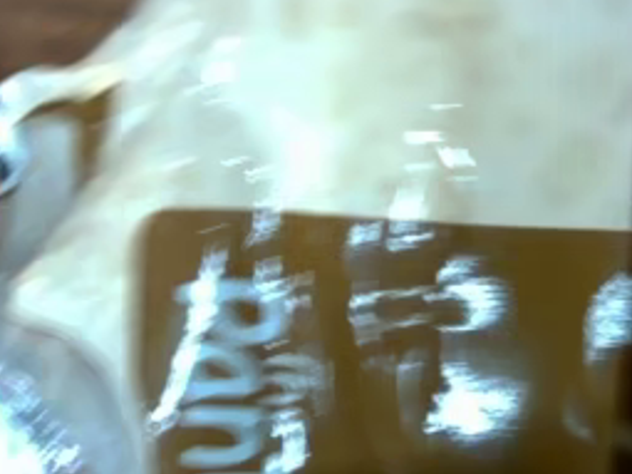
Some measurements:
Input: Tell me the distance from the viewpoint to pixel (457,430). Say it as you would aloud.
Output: Eighty-three millimetres.
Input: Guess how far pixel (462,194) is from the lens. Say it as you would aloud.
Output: Eighty-six millimetres.
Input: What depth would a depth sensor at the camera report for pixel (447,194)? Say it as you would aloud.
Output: Eighty-seven millimetres.
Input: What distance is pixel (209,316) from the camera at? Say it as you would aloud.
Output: One hundred millimetres.
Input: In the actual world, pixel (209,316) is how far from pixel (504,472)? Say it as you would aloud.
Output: Forty millimetres.
